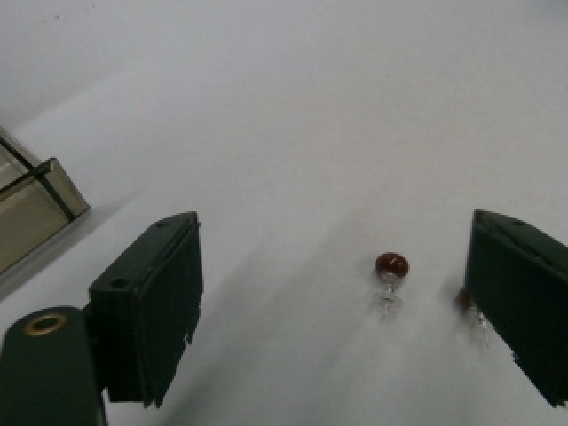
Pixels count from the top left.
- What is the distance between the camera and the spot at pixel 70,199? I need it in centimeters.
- Roughly 12.7 centimeters.
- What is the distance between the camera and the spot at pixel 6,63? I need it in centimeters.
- Roughly 17.1 centimeters.
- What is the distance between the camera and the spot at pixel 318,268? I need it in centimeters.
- Roughly 13.5 centimeters.
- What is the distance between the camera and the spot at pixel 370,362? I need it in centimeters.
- Roughly 12.1 centimeters.
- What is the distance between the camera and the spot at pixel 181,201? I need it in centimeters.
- Roughly 14.4 centimeters.
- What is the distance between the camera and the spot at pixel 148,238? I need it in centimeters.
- Roughly 8.4 centimeters.
